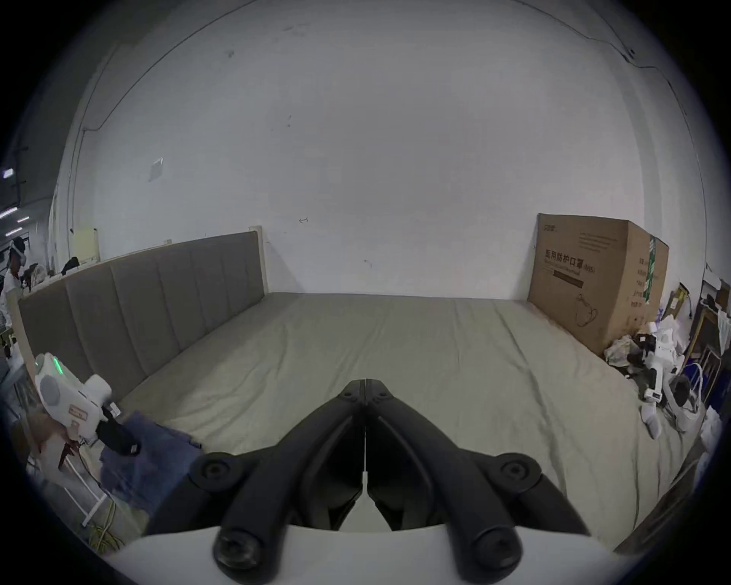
Q1. quick q: the point at (x=389, y=176) farther from cam than the bed seen at (x=395, y=355)? (yes/no)
A1. Yes

Q2. Could you estimate how far the bare white wall seen at (x=375, y=159) is from the camera (mm)? No need to be exact.
A2. Judging by eye, the bare white wall seen at (x=375, y=159) is 908 millimeters from the camera.

Q3. Okay, the point at (x=551, y=279) versus the point at (x=366, y=428): which one's closer to the camera?
A3. The point at (x=551, y=279) and the point at (x=366, y=428) differ in depth, and the closer of them is the point at (x=366, y=428).

Q4. How much distance separates the camera from the point at (x=522, y=411) (mm)? No need to be exact.
A4. The distance from the camera to the point at (x=522, y=411) comes out to 344 millimeters.

Q5. What is the depth value of the point at (x=506, y=237) (mm)? No need to be exact.
A5. From where the picture was taken, the point at (x=506, y=237) is about 942 millimeters away.

Q6. Estimate the distance between the camera and the point at (x=473, y=133). Give it in mm. No need to be exact.
A6. The range from the camera to the point at (x=473, y=133) is 795 millimeters.

Q7. Can you tell how far the point at (x=451, y=278) is from the camera (mm)? No need to be exact.
A7. The picture puts the point at (x=451, y=278) at a depth of 1044 millimeters.

